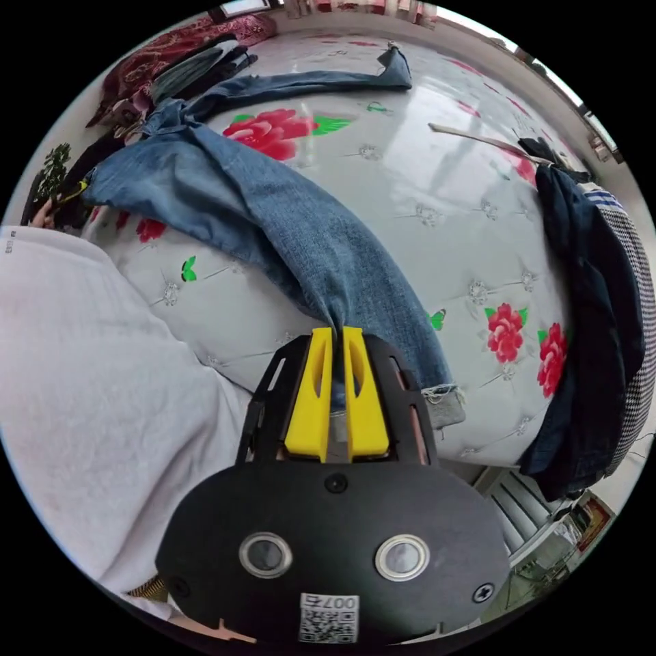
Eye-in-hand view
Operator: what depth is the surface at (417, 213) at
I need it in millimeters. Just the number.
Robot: 201
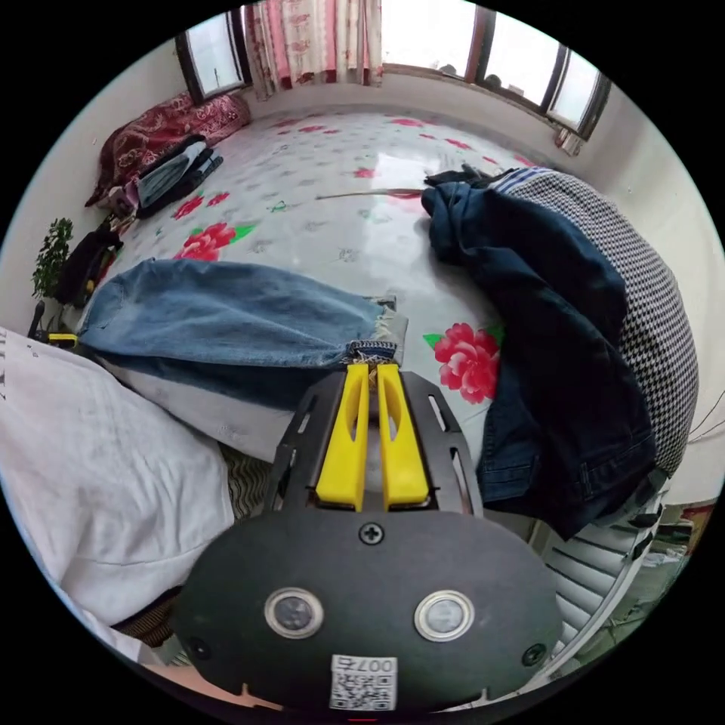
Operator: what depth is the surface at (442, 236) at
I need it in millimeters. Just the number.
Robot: 334
